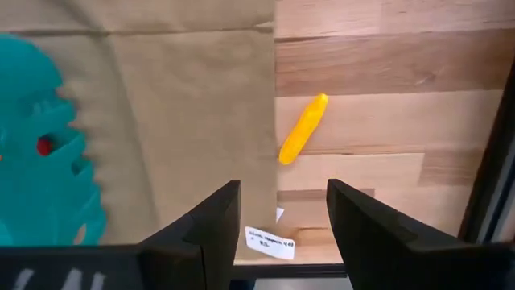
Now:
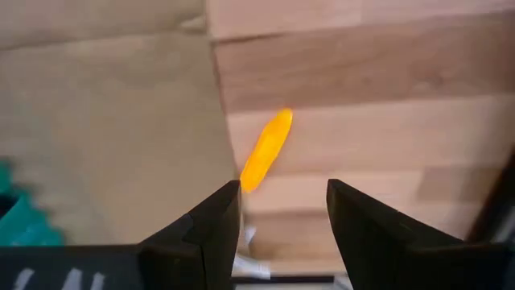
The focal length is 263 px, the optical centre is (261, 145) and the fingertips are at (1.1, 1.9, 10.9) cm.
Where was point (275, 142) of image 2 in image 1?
[312, 122]
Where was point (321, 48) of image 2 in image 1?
[351, 49]
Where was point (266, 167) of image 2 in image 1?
[302, 144]
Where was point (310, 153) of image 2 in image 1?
[336, 133]
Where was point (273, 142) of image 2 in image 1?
[310, 122]
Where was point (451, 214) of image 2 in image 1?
[448, 197]
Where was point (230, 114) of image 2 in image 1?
[279, 97]
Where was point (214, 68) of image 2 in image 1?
[274, 60]
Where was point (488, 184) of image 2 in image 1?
[475, 168]
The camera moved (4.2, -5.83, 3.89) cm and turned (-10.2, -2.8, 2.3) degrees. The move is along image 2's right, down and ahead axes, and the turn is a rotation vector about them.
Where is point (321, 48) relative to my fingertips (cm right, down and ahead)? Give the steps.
Match in image 1: (351, 49)
Lens distortion: small
Corrected for the turn = (351, 49) rotated by (10.2, 2.8, -2.3) degrees = (369, -15)
Disparity in y = -15 - 48 = -63 px
Pixels from centre = -15 - 145 = -160 px
Depth = (focal length * move down - pixels from centre * move ahead) / disparity = (263 * (-5.83) - (-160) * 3.89) / (-63) = (-1533.29 - (-622.4)) / (-63) = -910.89 / (-63) = 14.5 cm
Right of the camera = (x - centre x) * depth / focal length = (321 - 261) * 14.5 / 263 = 3.3 cm
Down from the camera = (y - centre y) * depth / focal length = (48 - 145) * 14.5 / 263 = -5.3 cm
Offset = (right, down, depth) - fingertips = (3.3, -5.3, 14.5) - (1.1, 1.9, 10.9) = (2.2, -7.2, 3.6) cm
Between the fingers? no
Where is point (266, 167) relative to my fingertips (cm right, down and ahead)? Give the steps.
Match in image 1: (302, 144)
Lens distortion: small
Corrected for the turn = (302, 144) rotated by (10.2, 2.8, -2.3) degrees = (315, 94)
Disparity in y = 94 - 167 = -73 px
Pixels from centre = 94 - 145 = -51 px
Depth = (focal length * move down - pixels from centre * move ahead) / disparity = (263 * (-5.83) - (-51) * 3.89) / (-73) = (-1533.29 - (-198.39)) / (-73) = -1334.9 / (-73) = 18.3 cm
Right of the camera = (x - centre x) * depth / focal length = (266 - 261) * 18.3 / 263 = 0.3 cm
Down from the camera = (y - centre y) * depth / focal length = (167 - 145) * 18.3 / 263 = 1.5 cm
Offset = (right, down, depth) - fingertips = (0.3, 1.5, 18.3) - (1.1, 1.9, 10.9) = (-0.8, -0.4, 7.4) cm
Between the fingers? no
